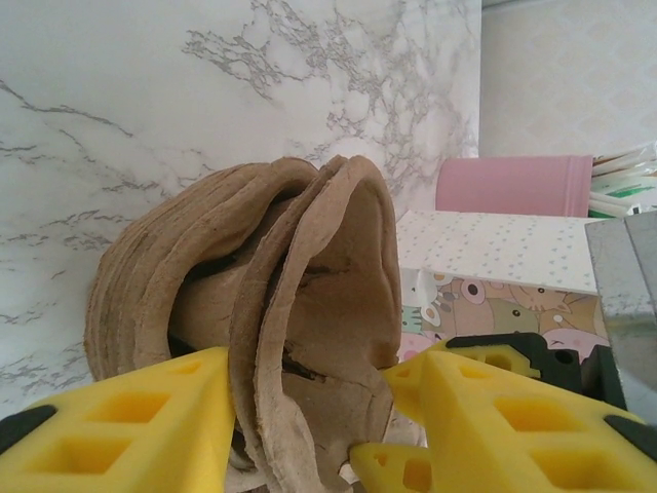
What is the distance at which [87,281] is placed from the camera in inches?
5.97

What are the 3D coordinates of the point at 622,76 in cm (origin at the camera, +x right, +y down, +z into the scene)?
(43.3, -24.6, 58.3)

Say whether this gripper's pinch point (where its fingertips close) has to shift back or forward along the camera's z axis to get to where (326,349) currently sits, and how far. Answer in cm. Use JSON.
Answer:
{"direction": "forward", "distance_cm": 7.4}

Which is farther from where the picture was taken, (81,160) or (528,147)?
(528,147)

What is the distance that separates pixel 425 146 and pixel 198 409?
16.35 inches

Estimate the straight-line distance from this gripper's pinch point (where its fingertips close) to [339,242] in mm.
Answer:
72

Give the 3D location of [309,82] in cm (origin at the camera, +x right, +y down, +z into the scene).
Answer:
(-1.1, -10.4, 25.8)

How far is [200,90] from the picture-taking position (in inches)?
7.40

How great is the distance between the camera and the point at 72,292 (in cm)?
14.7

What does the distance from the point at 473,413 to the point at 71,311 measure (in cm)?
14.5

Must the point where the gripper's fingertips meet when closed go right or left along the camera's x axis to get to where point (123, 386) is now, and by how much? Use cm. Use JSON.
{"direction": "left", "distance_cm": 3.8}

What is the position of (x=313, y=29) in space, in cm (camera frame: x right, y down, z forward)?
(-0.9, -13.8, 25.6)

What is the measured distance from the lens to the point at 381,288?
6.77 inches

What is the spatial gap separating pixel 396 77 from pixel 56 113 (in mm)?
296

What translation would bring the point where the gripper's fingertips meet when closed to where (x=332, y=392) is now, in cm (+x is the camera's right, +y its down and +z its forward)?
(0.1, 2.7, 5.9)

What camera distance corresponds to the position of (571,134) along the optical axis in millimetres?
631

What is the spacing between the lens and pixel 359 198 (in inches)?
5.87

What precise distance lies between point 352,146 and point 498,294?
151mm

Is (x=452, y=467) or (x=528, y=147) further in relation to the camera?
(x=528, y=147)

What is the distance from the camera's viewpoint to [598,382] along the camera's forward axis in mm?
137

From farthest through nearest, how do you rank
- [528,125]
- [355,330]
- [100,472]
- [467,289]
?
1. [528,125]
2. [467,289]
3. [355,330]
4. [100,472]

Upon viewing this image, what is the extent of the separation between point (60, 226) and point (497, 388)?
5.82 inches

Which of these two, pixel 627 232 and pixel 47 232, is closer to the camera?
pixel 627 232

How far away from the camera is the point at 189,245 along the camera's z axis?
106mm

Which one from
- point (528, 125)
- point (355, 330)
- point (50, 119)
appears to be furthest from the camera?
point (528, 125)

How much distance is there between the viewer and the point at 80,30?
0.468 feet

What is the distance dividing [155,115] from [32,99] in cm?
4.5
